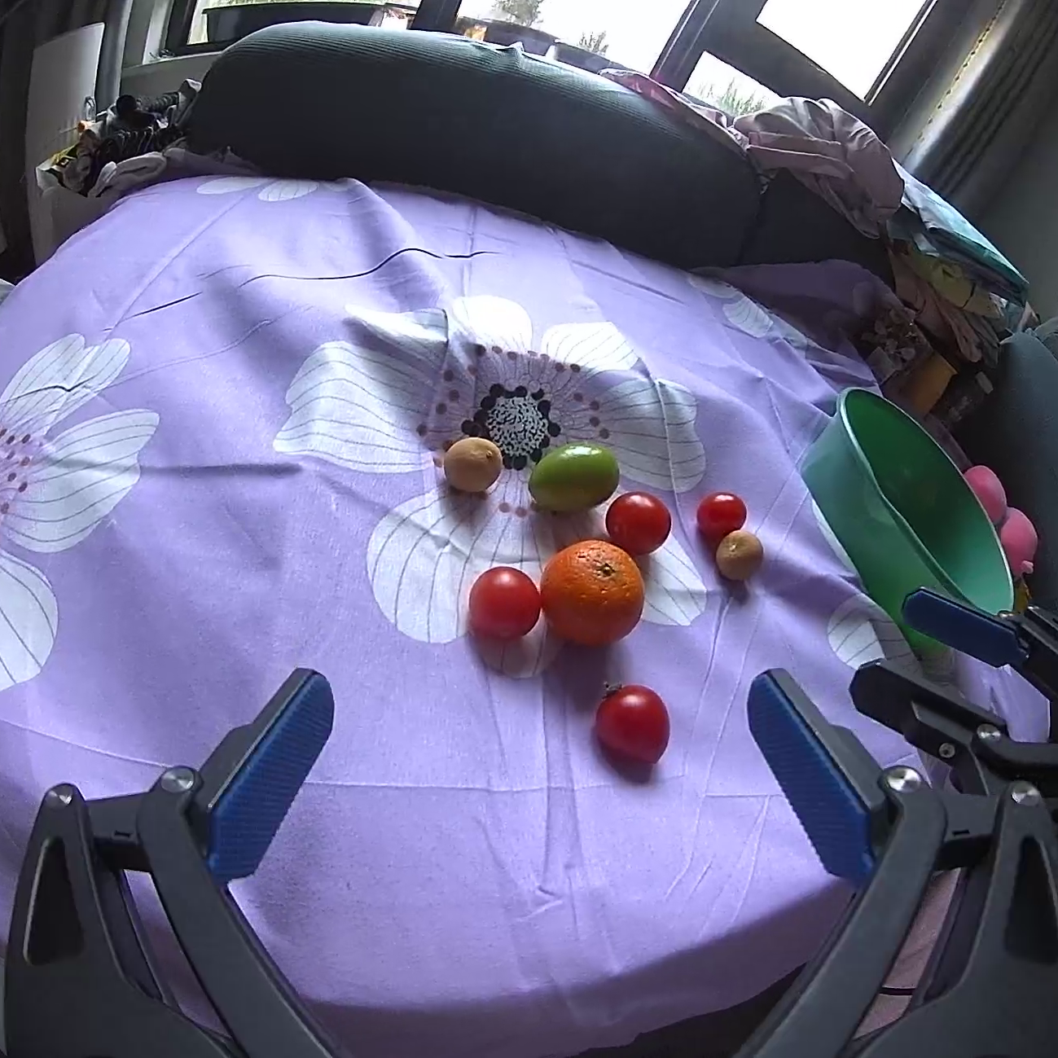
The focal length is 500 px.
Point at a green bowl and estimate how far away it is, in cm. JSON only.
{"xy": [922, 509], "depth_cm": 35.8}
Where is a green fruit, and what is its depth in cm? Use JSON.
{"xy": [574, 476], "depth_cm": 22.9}
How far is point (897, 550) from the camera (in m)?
0.227
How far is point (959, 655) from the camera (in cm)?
30.4
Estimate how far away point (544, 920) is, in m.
0.110
